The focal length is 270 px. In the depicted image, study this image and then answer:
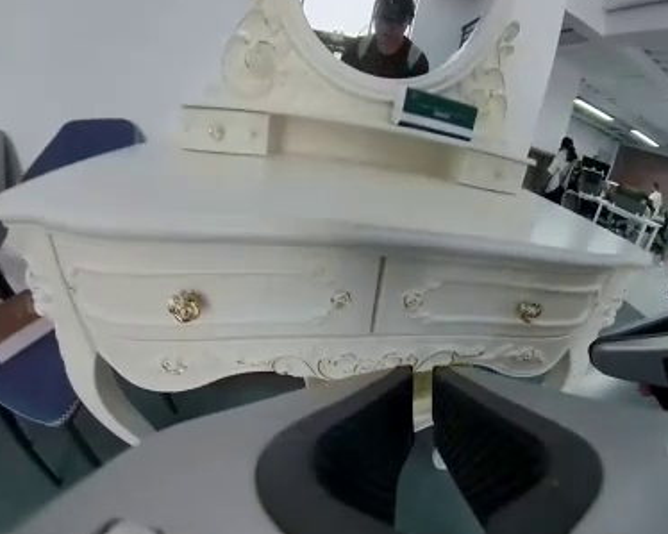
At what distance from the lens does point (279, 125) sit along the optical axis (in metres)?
0.491

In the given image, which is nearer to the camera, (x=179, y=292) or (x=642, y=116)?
(x=179, y=292)

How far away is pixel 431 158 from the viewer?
1.690 feet

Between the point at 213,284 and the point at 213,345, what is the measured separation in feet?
0.285

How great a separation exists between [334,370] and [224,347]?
0.459 ft

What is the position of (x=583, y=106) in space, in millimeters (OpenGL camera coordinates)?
(4344, 2987, -2975)

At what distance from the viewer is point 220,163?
41.5 cm

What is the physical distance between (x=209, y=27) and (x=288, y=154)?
1.103 feet

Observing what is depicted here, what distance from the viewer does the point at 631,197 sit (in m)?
2.931

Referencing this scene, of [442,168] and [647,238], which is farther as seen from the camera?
[647,238]

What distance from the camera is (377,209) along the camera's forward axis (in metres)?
0.305

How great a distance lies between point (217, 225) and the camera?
0.244 metres

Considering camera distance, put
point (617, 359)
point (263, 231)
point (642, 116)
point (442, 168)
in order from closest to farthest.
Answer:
1. point (617, 359)
2. point (263, 231)
3. point (442, 168)
4. point (642, 116)

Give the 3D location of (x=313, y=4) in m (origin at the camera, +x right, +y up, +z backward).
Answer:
(-0.084, 0.533, -0.429)

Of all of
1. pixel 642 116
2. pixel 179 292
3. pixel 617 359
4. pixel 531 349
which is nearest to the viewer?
pixel 617 359

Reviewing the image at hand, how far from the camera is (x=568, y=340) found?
335 millimetres

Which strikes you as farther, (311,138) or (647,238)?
(647,238)

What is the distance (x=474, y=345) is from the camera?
1.113ft

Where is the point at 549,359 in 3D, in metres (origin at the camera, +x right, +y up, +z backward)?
(0.353, -0.173, -0.352)

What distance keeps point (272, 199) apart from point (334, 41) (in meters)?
0.430

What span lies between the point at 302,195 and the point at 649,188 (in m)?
6.623

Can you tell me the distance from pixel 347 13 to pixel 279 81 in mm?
206

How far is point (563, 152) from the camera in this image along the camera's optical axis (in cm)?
253.7
